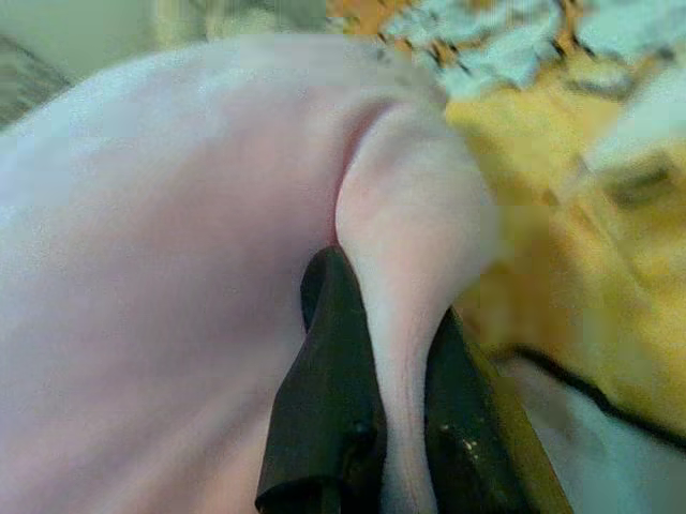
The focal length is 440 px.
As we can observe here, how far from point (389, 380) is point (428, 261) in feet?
0.07

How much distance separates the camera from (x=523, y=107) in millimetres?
352

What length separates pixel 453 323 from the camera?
0.07 meters

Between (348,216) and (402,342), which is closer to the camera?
(402,342)

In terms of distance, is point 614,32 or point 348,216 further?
point 614,32

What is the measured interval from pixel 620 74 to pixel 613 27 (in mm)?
91

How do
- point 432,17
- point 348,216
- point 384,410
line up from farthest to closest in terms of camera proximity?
1. point 432,17
2. point 348,216
3. point 384,410

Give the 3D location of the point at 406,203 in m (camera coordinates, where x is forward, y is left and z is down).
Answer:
(0.082, -0.012, -0.010)

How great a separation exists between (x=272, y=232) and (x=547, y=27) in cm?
45.7

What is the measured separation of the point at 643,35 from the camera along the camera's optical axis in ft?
1.11

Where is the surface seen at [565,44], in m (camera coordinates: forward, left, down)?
(0.391, -0.202, -0.192)

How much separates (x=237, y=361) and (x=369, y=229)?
39 mm

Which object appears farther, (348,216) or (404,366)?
(348,216)

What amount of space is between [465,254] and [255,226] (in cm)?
4.8

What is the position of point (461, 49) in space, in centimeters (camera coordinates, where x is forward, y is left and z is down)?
(50.7, -13.9, -24.2)

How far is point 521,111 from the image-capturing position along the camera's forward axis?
0.35m

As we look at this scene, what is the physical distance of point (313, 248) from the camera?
101 mm

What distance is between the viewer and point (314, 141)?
10.6cm

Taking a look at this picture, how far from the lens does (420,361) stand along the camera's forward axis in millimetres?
62

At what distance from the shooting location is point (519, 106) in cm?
35.7

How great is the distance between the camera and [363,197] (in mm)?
89

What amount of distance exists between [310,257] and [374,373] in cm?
4.4

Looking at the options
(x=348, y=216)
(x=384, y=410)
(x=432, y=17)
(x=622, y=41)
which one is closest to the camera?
(x=384, y=410)
